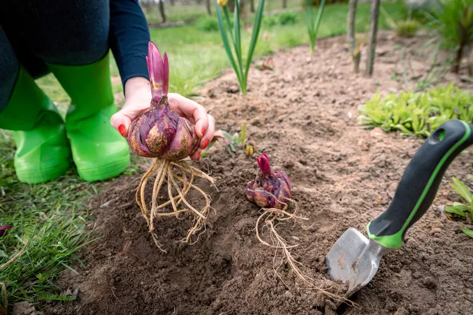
depth check: the trowel metal blade seen at (354, 259) vs the green rubber boot seen at (93, 121), which is farther
Tell me briefly.
I think the green rubber boot.
What's the 3D distance the purple bulb sprout seen at (269, 186) to the green rubber boot seen at (93, 121)? Tell me briefly.
Approximately 36.8 cm.
depth from camera for the purple bulb sprout seen at (269, 186)
Tell me briefly.
Maybe 53.4 cm.
What's the distance to pixel (126, 48) from the camera position? Tell me briefly.
I'd estimate 59.0 cm.
Give the depth of pixel (449, 262) relative to the camera. Tell me briefly.
About 47.8 cm from the camera.
Nearer to camera: pixel (75, 127), or pixel (145, 261)? Tell me briefly.
Pixel (145, 261), by the look of it.
